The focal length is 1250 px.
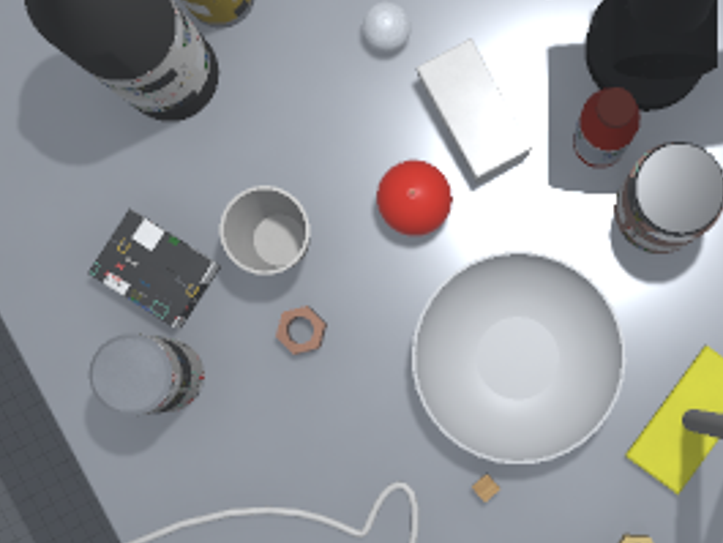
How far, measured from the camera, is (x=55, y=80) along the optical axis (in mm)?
1188

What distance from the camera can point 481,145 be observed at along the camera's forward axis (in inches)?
43.42

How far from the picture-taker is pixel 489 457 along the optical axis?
1.07m

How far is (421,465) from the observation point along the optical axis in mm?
1128

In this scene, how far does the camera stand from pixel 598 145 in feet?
3.40
